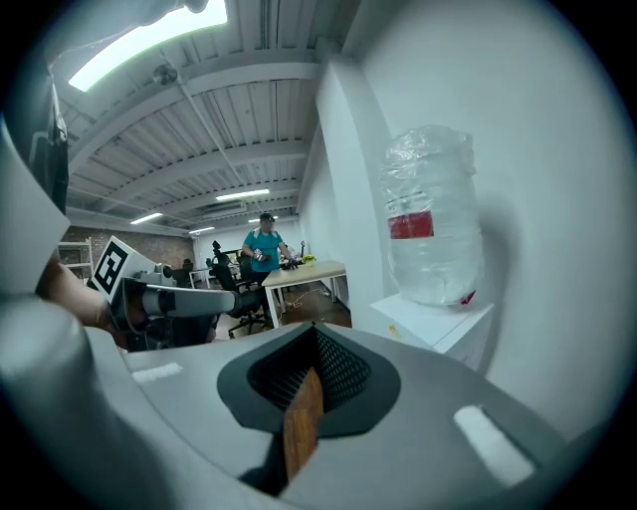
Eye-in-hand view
is the camera less than 60cm away from pixel 443,283
=> Yes
Pixel 225,261 and pixel 238,245: which one is nearer to the camera?
=> Pixel 225,261
What is the true 3D distance from pixel 238,245 to pixel 443,283?
=> ~521cm
Judge whether pixel 268,207 lies more than 200cm away from the camera.
=> Yes
Tell me the distance between the camera and pixel 384,282.
=> ~72cm
How distant is pixel 268,207 from pixel 384,282?
=> ~448cm
camera to pixel 257,135 distance pls
=> ~190cm
If I'm looking through this camera, how far away is pixel 221,146?
=> ~173cm
